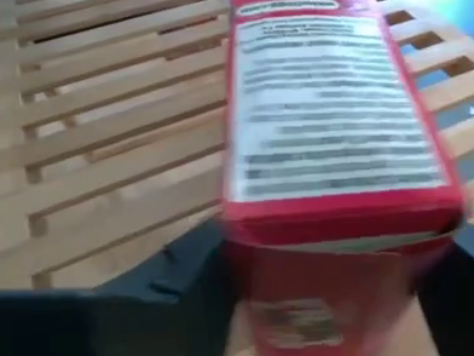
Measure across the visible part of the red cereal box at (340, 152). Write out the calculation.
True span ~ 4.2 cm
Endpoints: (226, 152), (444, 152)
Span in the image = 444 - 226 = 218 px
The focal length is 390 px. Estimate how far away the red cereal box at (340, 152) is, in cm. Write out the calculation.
Depth = focal length * true span / span in the image = 390 * 4.2 / 218 = 7.5 cm
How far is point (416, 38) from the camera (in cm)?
22.8
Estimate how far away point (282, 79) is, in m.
0.088
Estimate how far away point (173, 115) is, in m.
0.184
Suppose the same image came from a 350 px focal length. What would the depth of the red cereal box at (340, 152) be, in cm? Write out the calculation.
Depth = focal length * true span / span in the image = 350 * 4.2 / 218 = 6.7 cm
